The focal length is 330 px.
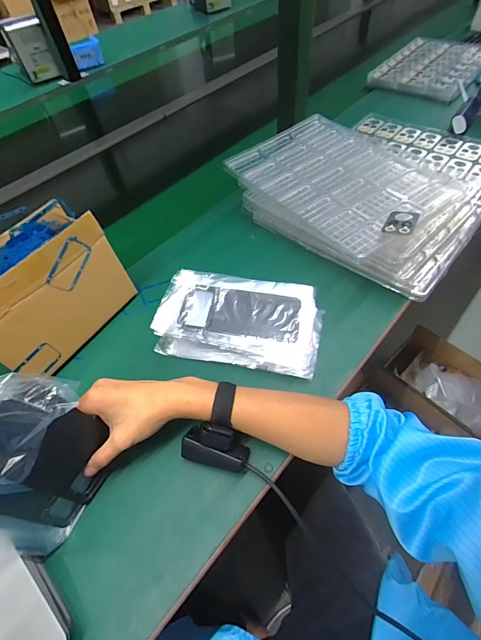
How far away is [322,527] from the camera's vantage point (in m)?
0.525

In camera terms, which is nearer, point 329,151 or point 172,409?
point 172,409

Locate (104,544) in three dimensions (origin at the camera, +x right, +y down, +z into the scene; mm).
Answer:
(-140, 231, 335)

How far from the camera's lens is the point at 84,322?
0.454m

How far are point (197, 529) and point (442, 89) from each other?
0.999 m

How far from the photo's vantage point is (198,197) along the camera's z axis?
648 mm

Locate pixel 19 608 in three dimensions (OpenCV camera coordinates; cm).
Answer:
(-19.0, 24.8, 27.9)

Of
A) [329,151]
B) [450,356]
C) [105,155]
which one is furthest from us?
[105,155]

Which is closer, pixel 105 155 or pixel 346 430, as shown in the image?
pixel 346 430

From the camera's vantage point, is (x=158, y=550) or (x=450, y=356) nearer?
(x=158, y=550)

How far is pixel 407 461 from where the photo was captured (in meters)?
0.299

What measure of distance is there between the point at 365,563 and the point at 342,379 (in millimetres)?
303

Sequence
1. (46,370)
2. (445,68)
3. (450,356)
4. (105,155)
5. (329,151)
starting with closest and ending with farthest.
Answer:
1. (46,370)
2. (329,151)
3. (445,68)
4. (450,356)
5. (105,155)

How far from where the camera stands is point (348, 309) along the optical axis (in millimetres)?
485

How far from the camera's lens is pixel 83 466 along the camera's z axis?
13.40 inches

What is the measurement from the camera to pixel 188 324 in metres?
0.429

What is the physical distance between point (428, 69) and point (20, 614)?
121.5cm

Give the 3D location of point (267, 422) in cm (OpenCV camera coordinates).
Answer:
(2.8, 10.6, 33.8)

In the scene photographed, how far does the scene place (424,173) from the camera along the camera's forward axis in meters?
0.508

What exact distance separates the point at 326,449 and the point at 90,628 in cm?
27.1

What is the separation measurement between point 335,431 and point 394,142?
0.647 metres

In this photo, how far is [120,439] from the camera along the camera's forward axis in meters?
0.331

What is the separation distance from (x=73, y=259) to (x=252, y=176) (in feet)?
1.035
